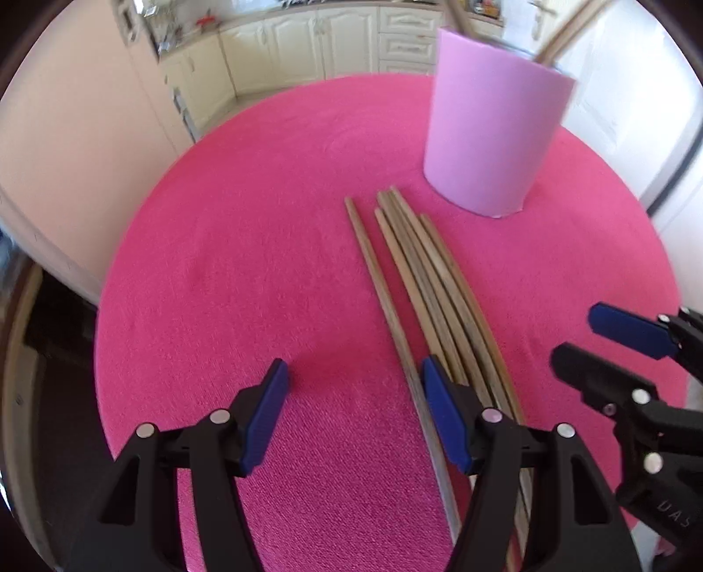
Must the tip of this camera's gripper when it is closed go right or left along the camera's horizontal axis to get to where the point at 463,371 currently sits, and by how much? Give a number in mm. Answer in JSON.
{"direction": "right", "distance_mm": 51}

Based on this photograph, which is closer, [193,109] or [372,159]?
[372,159]

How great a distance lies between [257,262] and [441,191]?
0.411ft

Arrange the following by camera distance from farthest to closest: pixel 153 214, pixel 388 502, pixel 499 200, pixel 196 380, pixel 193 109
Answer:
1. pixel 193 109
2. pixel 153 214
3. pixel 499 200
4. pixel 196 380
5. pixel 388 502

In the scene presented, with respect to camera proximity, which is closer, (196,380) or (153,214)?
(196,380)

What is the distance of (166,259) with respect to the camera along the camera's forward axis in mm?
155

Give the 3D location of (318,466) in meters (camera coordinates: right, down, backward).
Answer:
(-0.016, 0.077, -0.103)

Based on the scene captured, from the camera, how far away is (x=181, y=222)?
17.0 centimetres

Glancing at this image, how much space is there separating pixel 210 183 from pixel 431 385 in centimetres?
21.4

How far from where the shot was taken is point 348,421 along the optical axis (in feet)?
0.37

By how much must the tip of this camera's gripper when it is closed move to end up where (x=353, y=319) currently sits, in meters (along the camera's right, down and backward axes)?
(0.000, -0.022, -0.002)

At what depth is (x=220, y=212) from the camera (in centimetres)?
17.0

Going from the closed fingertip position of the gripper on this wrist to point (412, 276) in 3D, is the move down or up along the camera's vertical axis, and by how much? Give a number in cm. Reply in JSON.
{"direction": "up", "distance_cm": 4.4}

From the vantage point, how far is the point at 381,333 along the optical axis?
12.9 cm

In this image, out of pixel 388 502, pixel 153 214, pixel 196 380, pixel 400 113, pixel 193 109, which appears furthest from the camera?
pixel 193 109

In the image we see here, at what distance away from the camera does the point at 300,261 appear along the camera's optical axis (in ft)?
0.49

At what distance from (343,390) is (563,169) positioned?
27.7 centimetres

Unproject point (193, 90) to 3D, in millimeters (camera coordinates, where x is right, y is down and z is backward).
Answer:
(-1116, -1412, -1217)

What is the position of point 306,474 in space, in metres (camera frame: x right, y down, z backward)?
(-0.022, 0.081, -0.101)

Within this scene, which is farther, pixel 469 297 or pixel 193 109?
pixel 193 109

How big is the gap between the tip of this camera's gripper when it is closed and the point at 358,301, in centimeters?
3.2

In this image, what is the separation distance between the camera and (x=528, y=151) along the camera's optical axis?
0.11 m

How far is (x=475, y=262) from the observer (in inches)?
5.66

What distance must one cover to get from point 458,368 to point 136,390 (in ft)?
0.60

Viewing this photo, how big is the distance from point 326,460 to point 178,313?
4.62 inches

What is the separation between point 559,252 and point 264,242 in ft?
0.64

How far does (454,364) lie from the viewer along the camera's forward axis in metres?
0.12
